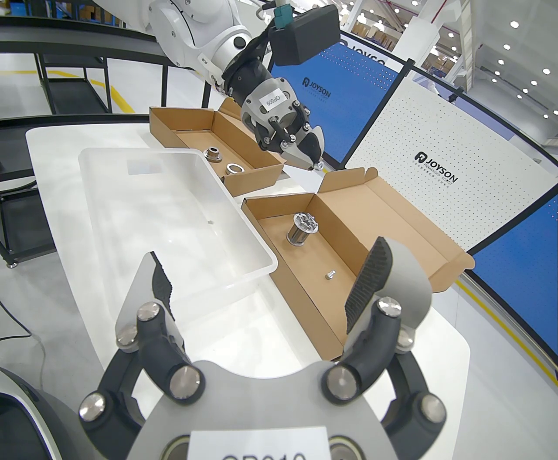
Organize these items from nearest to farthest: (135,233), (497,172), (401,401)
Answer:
1. (401,401)
2. (135,233)
3. (497,172)

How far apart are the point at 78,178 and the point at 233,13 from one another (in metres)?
0.376

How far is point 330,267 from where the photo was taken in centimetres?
46.1

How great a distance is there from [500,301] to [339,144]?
1.922 m

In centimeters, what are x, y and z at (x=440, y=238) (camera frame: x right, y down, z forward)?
(41.5, 3.0, 51.6)

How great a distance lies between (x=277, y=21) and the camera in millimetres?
173

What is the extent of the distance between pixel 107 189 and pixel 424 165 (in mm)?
2128

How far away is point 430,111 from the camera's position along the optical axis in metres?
1.625

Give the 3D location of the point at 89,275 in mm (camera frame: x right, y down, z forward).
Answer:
(-247, 64, 275)

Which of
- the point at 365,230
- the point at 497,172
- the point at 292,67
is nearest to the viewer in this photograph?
the point at 365,230

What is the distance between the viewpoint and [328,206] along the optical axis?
50.5 cm

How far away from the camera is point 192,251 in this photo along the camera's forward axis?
365mm

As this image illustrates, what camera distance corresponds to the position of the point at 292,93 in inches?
10.84

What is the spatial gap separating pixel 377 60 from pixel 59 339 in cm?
267.1

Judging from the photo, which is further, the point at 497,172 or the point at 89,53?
the point at 497,172

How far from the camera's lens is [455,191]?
1.636 m

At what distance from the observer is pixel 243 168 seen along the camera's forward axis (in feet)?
2.007

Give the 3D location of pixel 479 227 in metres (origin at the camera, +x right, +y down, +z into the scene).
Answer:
(1.597, 0.003, 1.571)

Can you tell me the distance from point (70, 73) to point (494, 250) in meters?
3.904

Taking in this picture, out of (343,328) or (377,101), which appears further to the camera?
(377,101)

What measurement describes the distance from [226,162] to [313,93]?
80.77 inches

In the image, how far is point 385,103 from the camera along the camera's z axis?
1.816 meters

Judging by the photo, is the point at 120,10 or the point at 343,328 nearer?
the point at 120,10
